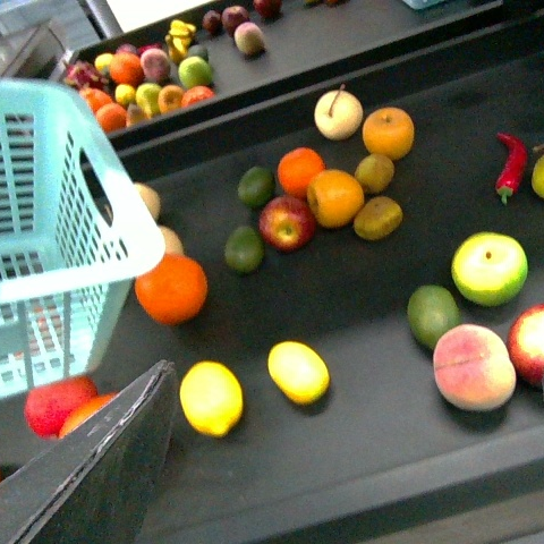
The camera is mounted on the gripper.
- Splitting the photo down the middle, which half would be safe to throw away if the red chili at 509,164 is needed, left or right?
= left
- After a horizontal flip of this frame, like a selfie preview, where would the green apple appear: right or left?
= left
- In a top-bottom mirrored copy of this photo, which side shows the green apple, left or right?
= right
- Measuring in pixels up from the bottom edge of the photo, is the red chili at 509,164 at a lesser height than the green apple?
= no
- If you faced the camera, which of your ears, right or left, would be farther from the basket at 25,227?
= left
